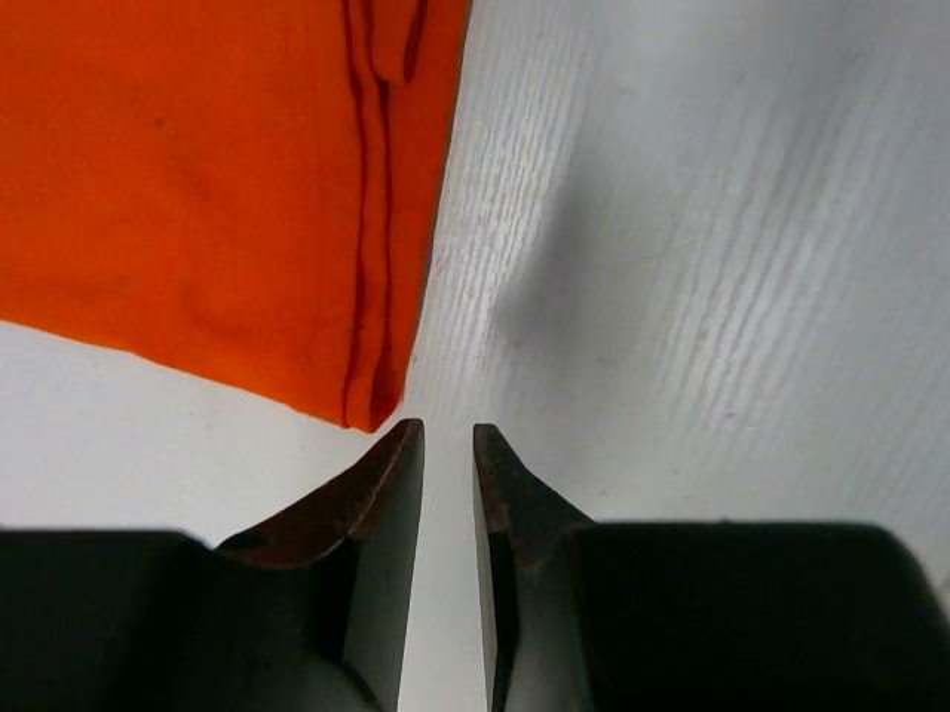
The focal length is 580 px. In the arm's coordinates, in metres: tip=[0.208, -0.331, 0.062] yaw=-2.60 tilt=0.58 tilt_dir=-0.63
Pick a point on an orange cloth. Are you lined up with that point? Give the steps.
Orange cloth: pixel (223, 163)
Where the gripper would land: (485, 371)
Error right in the picture ≈ -0.082 m
Error up in the picture ≈ 0.064 m
Picture right, in the arm's axes = (cos(yaw), sin(yaw)) = (cos(-2.60), sin(-2.60)) = (-0.857, -0.516)
Picture up, in the arm's axes = (-sin(yaw), cos(yaw)) = (0.516, -0.857)
Move = error right * picture right + error up * picture up = -0.082 * (-0.857, -0.516) + 0.064 * (0.516, -0.857) = (0.103, -0.013) m
Target = tip + move = (0.208, -0.331) + (0.103, -0.013) = (0.311, -0.344) m
Length of the move = sqrt(0.103^2 + (-0.013)^2) = 0.104 m
Lined up (within 0.02 m)? 0.104 >= 0.02, so no
